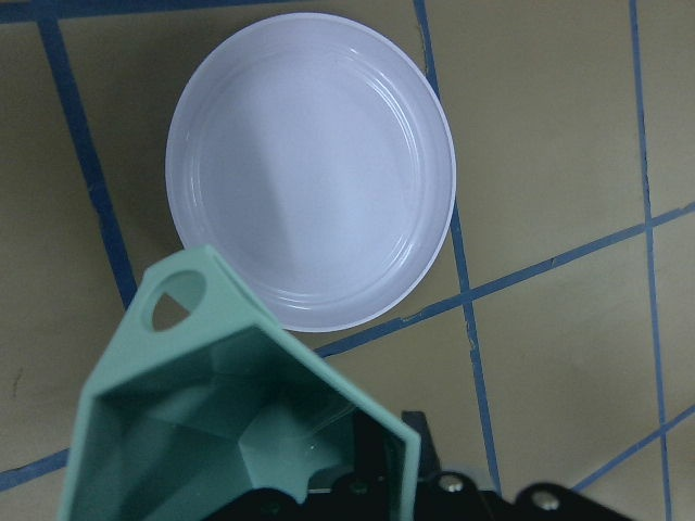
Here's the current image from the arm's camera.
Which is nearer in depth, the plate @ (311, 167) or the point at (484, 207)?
the plate @ (311, 167)
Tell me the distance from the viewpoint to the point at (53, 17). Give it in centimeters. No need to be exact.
27 cm
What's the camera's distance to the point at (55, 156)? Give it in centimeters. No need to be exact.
27 cm
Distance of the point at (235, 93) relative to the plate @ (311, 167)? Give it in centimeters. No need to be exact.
7 cm
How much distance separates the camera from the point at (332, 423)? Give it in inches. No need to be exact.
8 in
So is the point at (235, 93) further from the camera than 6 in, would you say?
yes
